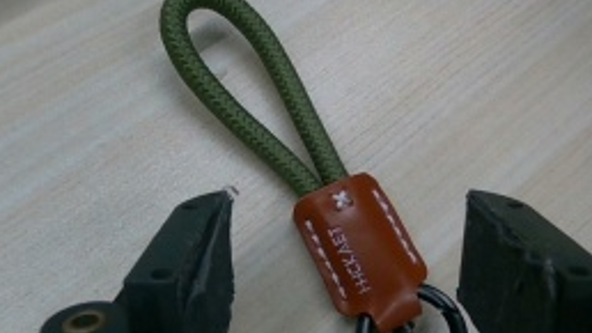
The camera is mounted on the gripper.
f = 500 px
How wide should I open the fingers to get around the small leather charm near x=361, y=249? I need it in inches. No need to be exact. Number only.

1

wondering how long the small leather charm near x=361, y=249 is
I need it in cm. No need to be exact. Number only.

4

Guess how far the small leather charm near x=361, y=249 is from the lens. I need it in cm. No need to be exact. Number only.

12

